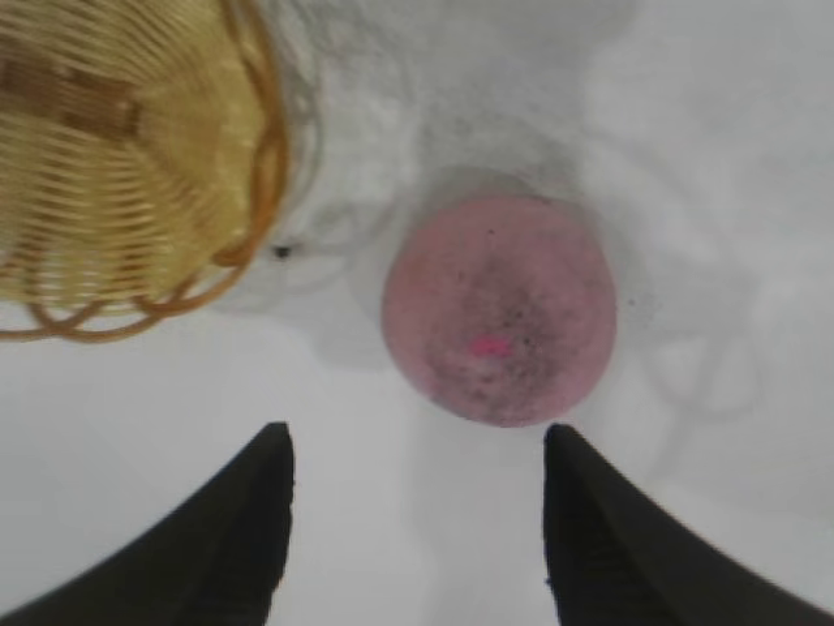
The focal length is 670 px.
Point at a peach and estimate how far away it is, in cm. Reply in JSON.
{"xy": [498, 312], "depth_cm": 15.7}
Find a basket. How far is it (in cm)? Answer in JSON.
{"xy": [124, 171], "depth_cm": 19.1}
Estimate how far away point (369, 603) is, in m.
0.244
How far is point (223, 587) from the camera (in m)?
0.083
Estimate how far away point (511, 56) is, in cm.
18.1
